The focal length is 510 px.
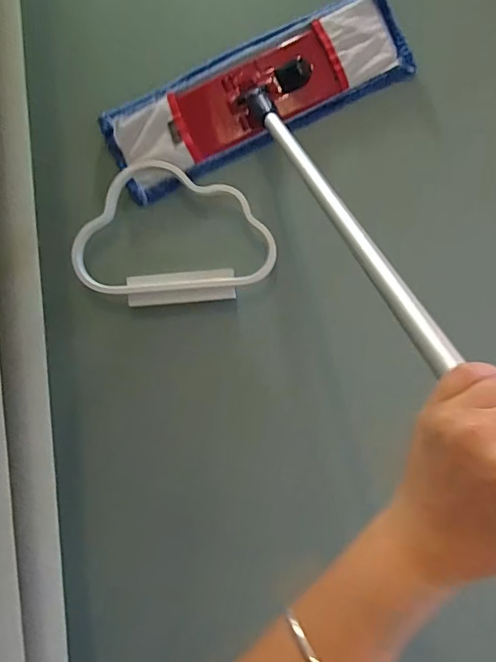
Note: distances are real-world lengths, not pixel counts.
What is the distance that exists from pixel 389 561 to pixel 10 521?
1.337ft

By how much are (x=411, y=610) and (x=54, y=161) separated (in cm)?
63.2

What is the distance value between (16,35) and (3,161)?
0.160 meters

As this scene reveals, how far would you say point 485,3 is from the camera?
0.686 meters

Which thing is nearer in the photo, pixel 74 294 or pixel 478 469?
pixel 478 469

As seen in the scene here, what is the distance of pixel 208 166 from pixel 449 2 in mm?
395

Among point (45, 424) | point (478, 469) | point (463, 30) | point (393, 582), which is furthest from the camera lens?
point (463, 30)

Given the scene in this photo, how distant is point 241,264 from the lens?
2.393 feet

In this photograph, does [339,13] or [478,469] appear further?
[339,13]

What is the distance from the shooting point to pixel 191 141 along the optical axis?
72.1 cm

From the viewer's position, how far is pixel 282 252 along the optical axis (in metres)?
0.724

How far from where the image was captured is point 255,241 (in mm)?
713

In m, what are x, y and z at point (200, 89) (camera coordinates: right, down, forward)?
(-0.069, -0.347, 0.727)

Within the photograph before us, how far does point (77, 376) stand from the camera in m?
0.726

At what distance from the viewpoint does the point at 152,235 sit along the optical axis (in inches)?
28.91

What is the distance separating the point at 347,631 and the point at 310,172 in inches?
15.68

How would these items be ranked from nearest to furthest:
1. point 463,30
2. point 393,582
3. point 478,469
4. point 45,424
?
point 478,469, point 393,582, point 45,424, point 463,30

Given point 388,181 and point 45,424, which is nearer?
point 45,424

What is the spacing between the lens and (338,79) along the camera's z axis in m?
0.709

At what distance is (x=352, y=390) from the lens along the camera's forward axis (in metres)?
0.738

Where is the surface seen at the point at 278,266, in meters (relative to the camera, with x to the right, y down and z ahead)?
(0.044, -0.093, 0.727)

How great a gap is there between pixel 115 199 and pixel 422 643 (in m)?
0.908

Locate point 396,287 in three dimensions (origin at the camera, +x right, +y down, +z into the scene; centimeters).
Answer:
(10.5, -3.1, 35.6)
